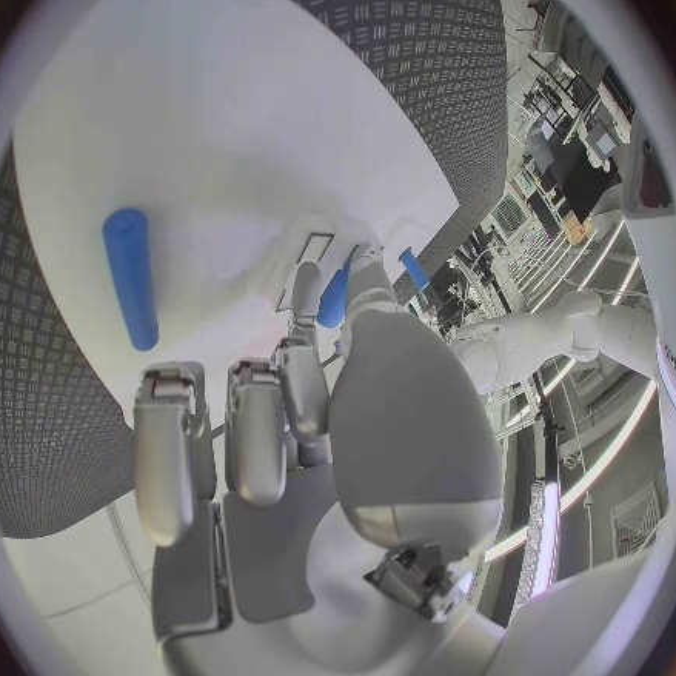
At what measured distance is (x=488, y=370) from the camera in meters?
0.322

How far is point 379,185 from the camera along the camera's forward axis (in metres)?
0.121

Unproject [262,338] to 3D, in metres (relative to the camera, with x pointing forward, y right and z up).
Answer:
(0.180, -0.068, 0.000)

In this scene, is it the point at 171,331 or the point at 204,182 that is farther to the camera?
the point at 171,331

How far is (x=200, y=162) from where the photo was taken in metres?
0.051

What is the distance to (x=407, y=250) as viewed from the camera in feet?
0.774

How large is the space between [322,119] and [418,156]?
0.090 meters

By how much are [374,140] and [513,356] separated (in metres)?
0.396

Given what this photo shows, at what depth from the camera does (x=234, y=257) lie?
0.094 metres

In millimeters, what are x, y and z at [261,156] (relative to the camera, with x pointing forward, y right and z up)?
(64, -29, 56)

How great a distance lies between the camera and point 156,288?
0.071 metres

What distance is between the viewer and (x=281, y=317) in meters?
0.176

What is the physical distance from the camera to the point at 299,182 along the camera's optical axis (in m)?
0.085

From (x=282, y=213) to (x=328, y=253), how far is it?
0.040 meters

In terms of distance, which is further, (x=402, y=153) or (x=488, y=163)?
(x=488, y=163)

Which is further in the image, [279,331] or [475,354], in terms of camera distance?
[475,354]

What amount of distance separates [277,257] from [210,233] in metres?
0.046
